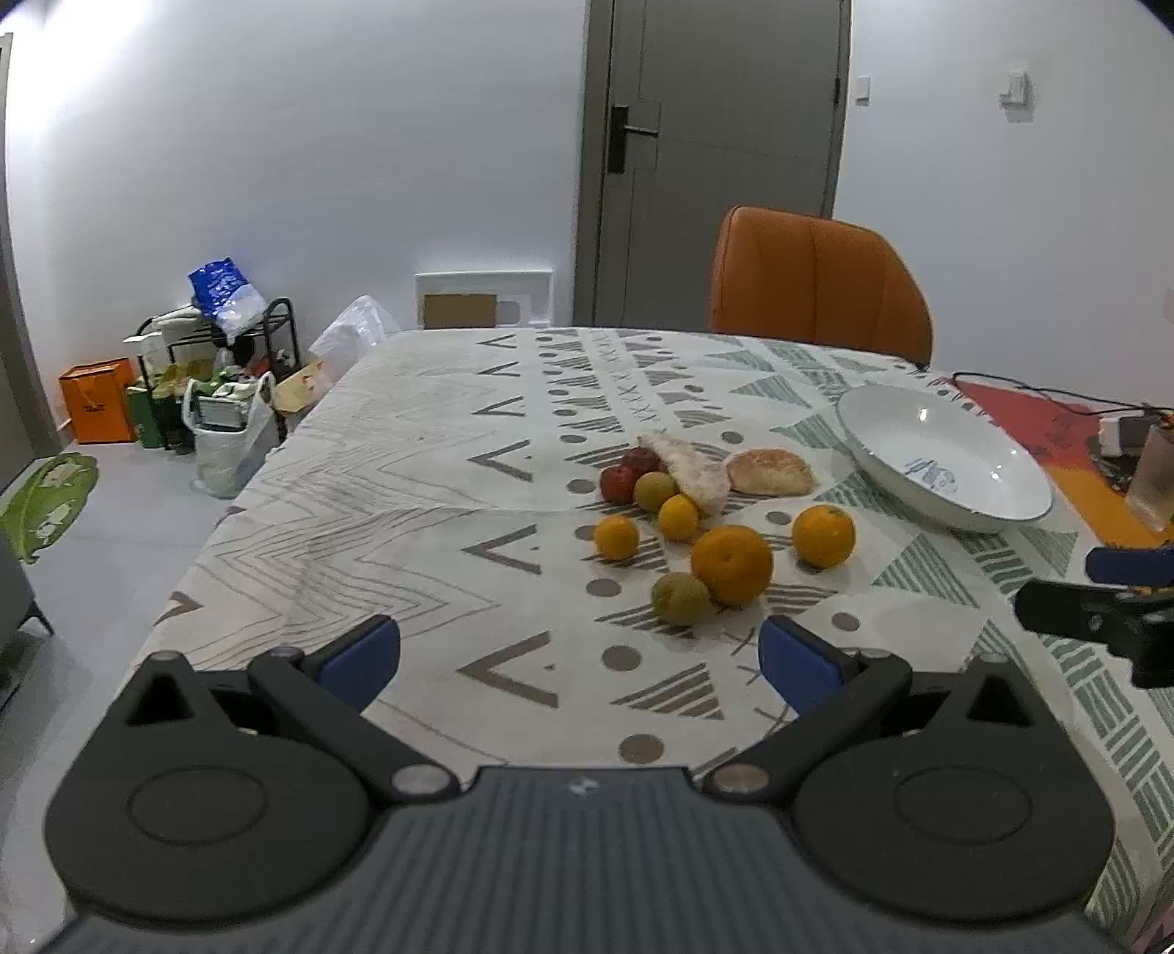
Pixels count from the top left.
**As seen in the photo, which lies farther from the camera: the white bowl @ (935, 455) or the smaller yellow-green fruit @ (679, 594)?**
the white bowl

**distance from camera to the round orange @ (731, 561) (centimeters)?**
26.5 cm

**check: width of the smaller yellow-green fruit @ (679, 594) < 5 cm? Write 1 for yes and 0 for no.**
1

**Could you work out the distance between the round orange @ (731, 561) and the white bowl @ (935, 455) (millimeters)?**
296 mm

